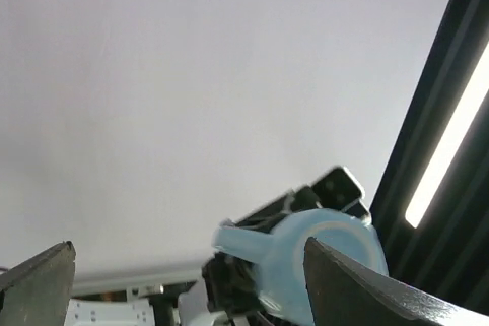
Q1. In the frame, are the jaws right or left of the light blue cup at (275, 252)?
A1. left

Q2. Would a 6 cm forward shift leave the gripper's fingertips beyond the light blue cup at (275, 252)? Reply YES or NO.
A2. YES

